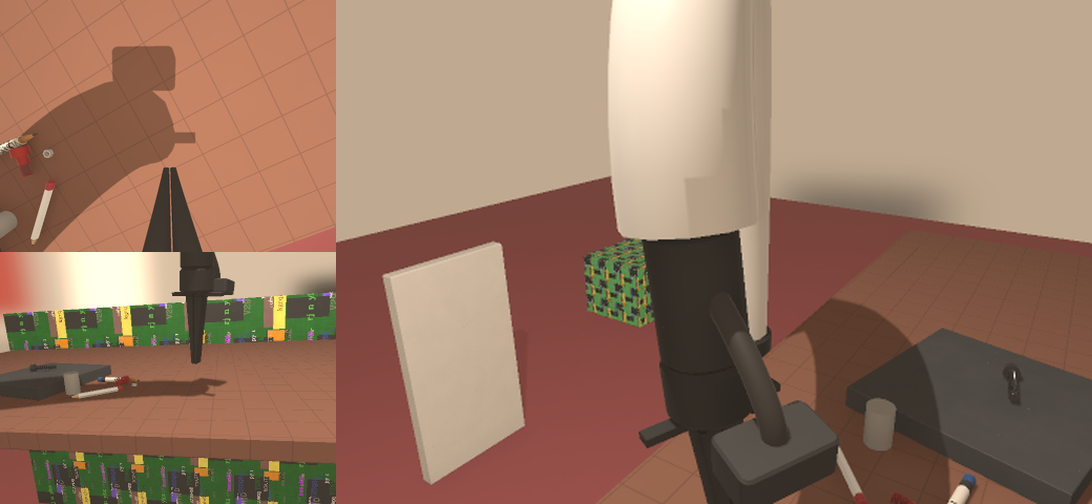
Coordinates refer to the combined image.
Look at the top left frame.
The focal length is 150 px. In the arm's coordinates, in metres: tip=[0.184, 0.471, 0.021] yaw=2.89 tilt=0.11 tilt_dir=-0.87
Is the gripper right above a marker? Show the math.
Marker: pixel (15, 143)
Going straight down, the gripper lands at: (174, 153)
Offset right in the image ≈ -0.194 m
Offset up in the image ≈ 0.017 m
Image right, in the arm's axes = (cos(yaw), sin(yaw)) = (cos(2.89), sin(2.89)) = (-0.969, 0.249)
Image up, in the arm's axes = (-sin(yaw), cos(yaw)) = (-0.249, -0.969)
Move = offset right × image right + offset up × image up = -0.194 × (-0.969, 0.249) + 0.017 × (-0.249, -0.969) = (0.184, -0.065) m
Goal = tip + move = (0.184, 0.471) + (0.184, -0.065) = (0.368, 0.406) m
Distance to move = √(0.184² + (-0.065)²) = 0.195 m
Lined up (within 0.02 m)? 0.195 ≥ 0.02, so no
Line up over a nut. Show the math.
Nut: pixel (46, 153)
Going straight down, the gripper lands at: (174, 153)
Offset right in the image ≈ -0.164 m
Offset up in the image ≈ 0.000 m
Image right, in the arm's axes = (cos(yaw), sin(yaw)) = (cos(2.89), sin(2.89)) = (-0.969, 0.249)
Image up, in the arm's axes = (-sin(yaw), cos(yaw)) = (-0.249, -0.969)
Move = offset right × image right + offset up × image up = -0.164 × (-0.969, 0.249) + 0.000 × (-0.249, -0.969) = (0.159, -0.041) m
Goal = tip + move = (0.184, 0.471) + (0.159, -0.041) = (0.343, 0.430) m
Distance to move = √(0.159² + (-0.041)²) = 0.164 m
Lined up before moving (within 0.02 m)? 0.164 ≥ 0.02, so no
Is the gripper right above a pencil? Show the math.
Pencil: pixel (43, 210)
Going straight down, the gripper lands at: (174, 153)
Offset right in the image ≈ -0.173 m
Offset up in the image ≈ -0.073 m
Image right, in the arm's axes = (cos(yaw), sin(yaw)) = (cos(2.89), sin(2.89)) = (-0.969, 0.249)
Image up, in the arm's axes = (-sin(yaw), cos(yaw)) = (-0.249, -0.969)
Move = offset right × image right + offset up × image up = -0.173 × (-0.969, 0.249) + (-0.073) × (-0.249, -0.969) = (0.186, 0.028) m
Goal = tip + move = (0.184, 0.471) + (0.186, 0.028) = (0.370, 0.499) m
Distance to move = √(0.186² + 0.028²) = 0.188 m
Lined up (within 0.02 m)? 0.188 ≥ 0.02, so no
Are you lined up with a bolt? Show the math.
Bolt: pixel (22, 159)
Going straight down, the gripper lands at: (174, 153)
Offset right in the image ≈ -0.185 m
Offset up in the image ≈ -0.004 m
Image right, in the arm's axes = (cos(yaw), sin(yaw)) = (cos(2.89), sin(2.89)) = (-0.969, 0.249)
Image up, in the arm's axes = (-sin(yaw), cos(yaw)) = (-0.249, -0.969)
Move = offset right × image right + offset up × image up = -0.185 × (-0.969, 0.249) + (-0.004) × (-0.249, -0.969) = (0.180, -0.042) m
Goal = tip + move = (0.184, 0.471) + (0.180, -0.042) = (0.364, 0.429) m
Distance to move = √(0.180² + (-0.042)²) = 0.185 m
Lined up (within 0.02 m)? 0.185 ≥ 0.02, so no
